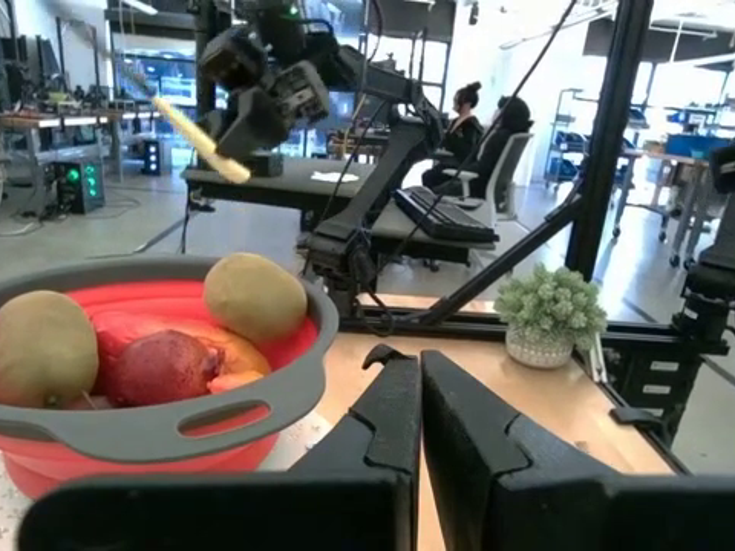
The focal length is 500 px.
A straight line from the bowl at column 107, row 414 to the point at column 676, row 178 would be 570.8 cm long.
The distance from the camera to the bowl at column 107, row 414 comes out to 17.0 cm.
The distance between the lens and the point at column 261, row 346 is 29.1 cm.
